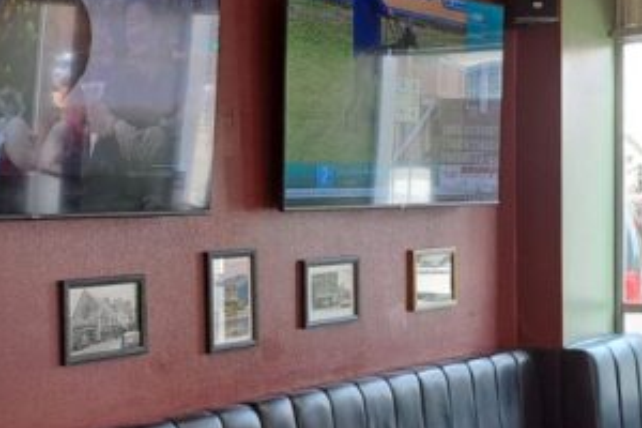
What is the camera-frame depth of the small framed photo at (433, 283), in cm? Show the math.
Edge pixels: (432, 248), (432, 310)
Physical size parallel to the image plane ≈ 26.8 cm
Size in the image = 310 - 248 = 62 px
Focal length ≈ 1190 px
Depth = focal length · physical size / size in the image = 1190 · 26.8 / 62 = 514.4 cm
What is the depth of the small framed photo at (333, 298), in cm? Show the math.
Edge pixels: (329, 259), (329, 325)
Physical size parallel to the image plane ≈ 25.0 cm
Size in the image = 325 - 259 = 66 px
Depth = focal length · physical size / size in the image = 1190 · 25.0 / 66 = 450.8 cm
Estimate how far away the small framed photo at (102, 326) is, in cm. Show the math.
Edge pixels: (102, 277), (102, 360)
Physical size parallel to the image plane ≈ 25.4 cm
Size in the image = 360 - 277 = 83 px
Depth = focal length · physical size / size in the image = 1190 · 25.4 / 83 = 364.2 cm
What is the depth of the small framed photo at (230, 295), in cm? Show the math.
Edge pixels: (230, 251), (232, 350)
Physical size parallel to the image plane ≈ 33.7 cm
Size in the image = √((232 - 230)² + (350 - 251)²) = 99 px
Depth = focal length · physical size / size in the image = 1190 · 33.7 / 99 = 405.1 cm
